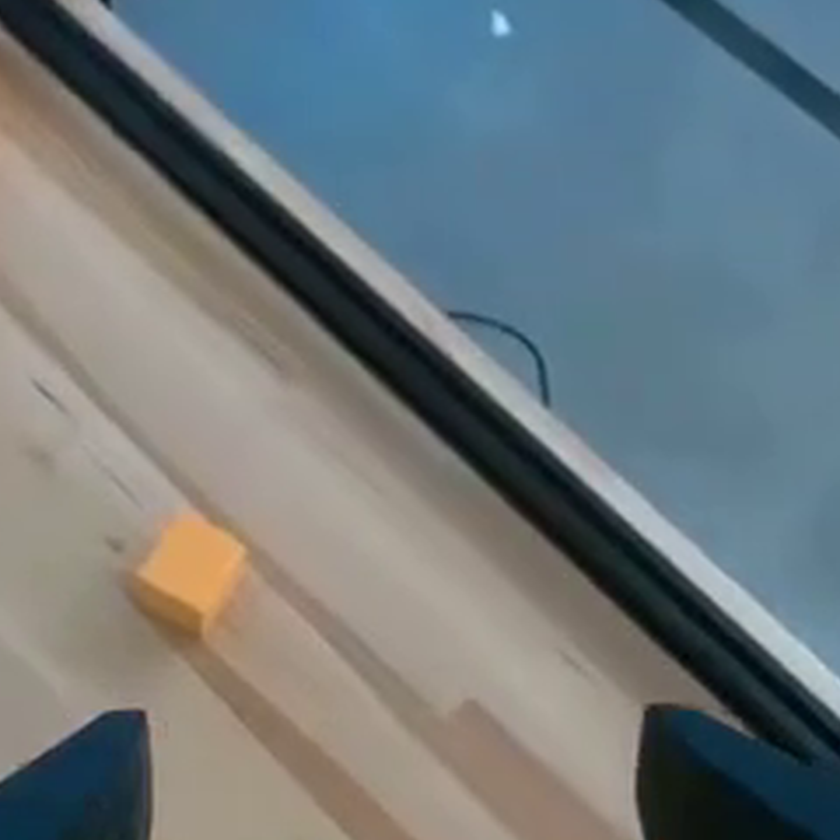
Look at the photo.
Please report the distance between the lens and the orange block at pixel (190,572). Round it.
approx. 41 cm

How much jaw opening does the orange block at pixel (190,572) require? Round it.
approx. 3 cm

